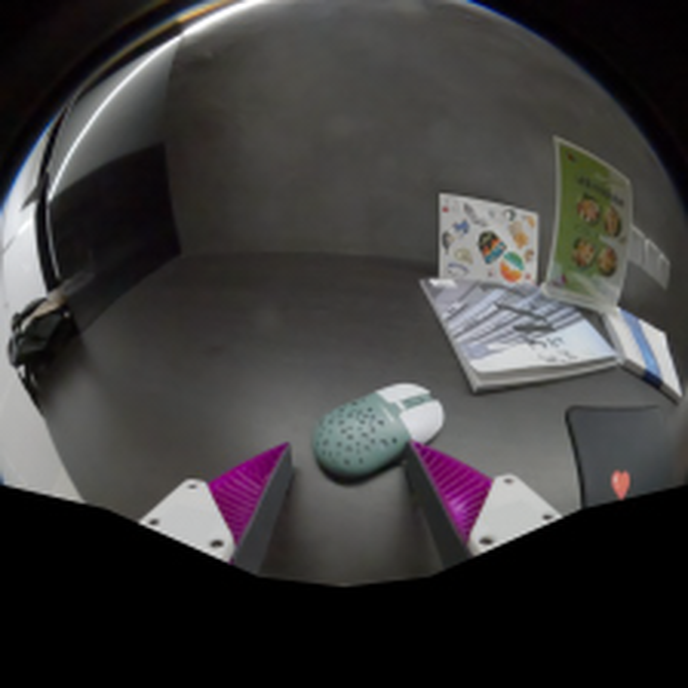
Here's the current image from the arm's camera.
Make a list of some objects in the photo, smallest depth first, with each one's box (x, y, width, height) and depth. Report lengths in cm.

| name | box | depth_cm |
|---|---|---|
| green and white computer mouse | [313, 384, 132, 95] | 17.0 |
| magazine | [421, 280, 196, 113] | 28.9 |
| magazine | [439, 194, 99, 89] | 39.9 |

